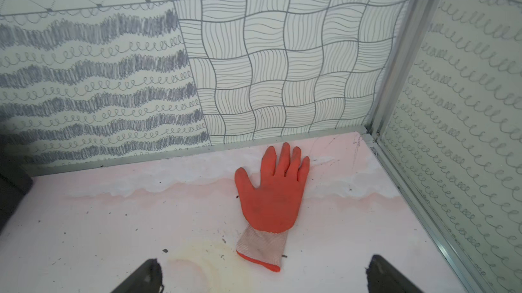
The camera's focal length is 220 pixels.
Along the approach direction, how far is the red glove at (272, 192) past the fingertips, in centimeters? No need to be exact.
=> 24 centimeters forward.
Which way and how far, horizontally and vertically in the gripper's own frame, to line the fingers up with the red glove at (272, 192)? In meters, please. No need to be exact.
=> It's 0.02 meters right and 0.14 meters down in the gripper's frame.
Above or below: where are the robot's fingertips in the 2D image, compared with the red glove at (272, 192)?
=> The robot's fingertips appear below the red glove at (272, 192) in the 2D image.
